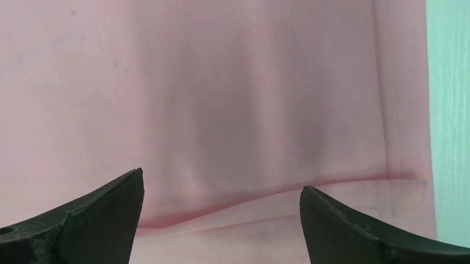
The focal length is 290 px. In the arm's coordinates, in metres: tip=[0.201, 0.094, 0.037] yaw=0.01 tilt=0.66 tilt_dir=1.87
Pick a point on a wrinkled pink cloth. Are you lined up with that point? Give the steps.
Wrinkled pink cloth: pixel (254, 97)
Spot straight below the gripper: (228, 176)
Offset right in the picture ≈ 0.014 m
Offset up in the picture ≈ 0.048 m
Picture right, in the arm's axes = (cos(yaw), sin(yaw)) = (cos(0.01), sin(0.01)) = (1.000, 0.010)
Picture up, in the arm's axes = (-sin(yaw), cos(yaw)) = (-0.010, 1.000)
Move = offset right * picture right + offset up * picture up = 0.014 * (1.000, 0.010) + 0.048 * (-0.010, 1.000) = (0.014, 0.048) m
Target = tip + move = (0.201, 0.094) + (0.014, 0.048) = (0.215, 0.142) m
Distance to move = sqrt(0.014^2 + 0.048^2) = 0.050 m
Lined up (within 0.02 m)? 0.050 >= 0.02, so no
